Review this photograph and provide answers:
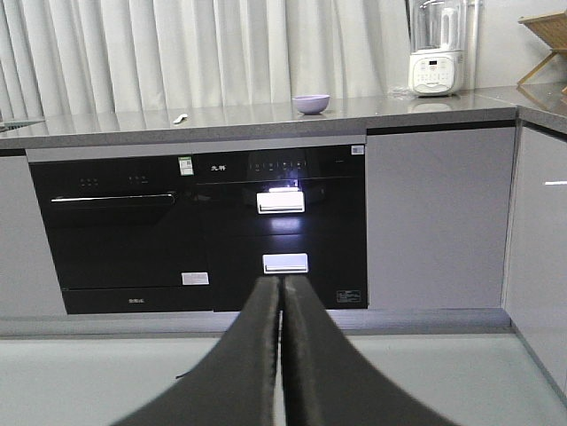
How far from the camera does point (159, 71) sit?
2024 mm

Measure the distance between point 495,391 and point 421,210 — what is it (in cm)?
57.8

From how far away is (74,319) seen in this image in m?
1.75

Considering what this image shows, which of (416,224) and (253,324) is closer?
(253,324)

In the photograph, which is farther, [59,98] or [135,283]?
[59,98]

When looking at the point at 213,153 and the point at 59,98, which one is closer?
the point at 213,153

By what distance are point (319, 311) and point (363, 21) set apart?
1.92m

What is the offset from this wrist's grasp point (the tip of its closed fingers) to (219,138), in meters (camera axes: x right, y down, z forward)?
(-0.201, -0.226, 1.301)

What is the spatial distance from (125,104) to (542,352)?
6.292ft

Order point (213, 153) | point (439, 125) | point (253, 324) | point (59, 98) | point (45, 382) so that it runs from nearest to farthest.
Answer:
1. point (253, 324)
2. point (439, 125)
3. point (213, 153)
4. point (45, 382)
5. point (59, 98)

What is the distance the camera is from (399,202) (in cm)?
143.5

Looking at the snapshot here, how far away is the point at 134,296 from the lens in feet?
5.55

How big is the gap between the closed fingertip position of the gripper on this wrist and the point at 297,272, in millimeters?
1465

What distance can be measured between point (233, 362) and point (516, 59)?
205.0 centimetres

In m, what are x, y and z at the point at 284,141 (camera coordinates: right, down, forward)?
(0.010, -0.185, 1.403)

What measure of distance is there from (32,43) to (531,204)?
2.14 meters

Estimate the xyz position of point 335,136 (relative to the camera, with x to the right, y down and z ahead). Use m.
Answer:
(0.169, -0.200, 1.386)

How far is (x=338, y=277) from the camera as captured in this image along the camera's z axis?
1553 mm

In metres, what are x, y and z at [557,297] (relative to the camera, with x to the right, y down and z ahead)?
(0.736, 0.261, 1.180)

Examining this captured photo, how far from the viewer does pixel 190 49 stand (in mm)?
1967

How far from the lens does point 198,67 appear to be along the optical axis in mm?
1988

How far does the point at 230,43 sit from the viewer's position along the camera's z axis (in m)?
1.93

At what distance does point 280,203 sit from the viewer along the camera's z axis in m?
1.48

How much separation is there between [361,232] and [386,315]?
347 millimetres

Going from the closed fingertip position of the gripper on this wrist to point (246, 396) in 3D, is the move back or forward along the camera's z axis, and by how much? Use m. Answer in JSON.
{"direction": "back", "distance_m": 0.054}

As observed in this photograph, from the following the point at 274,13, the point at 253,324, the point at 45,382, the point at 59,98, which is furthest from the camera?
the point at 59,98

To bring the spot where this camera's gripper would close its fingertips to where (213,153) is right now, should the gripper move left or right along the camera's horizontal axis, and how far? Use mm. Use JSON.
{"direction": "left", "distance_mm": 221}
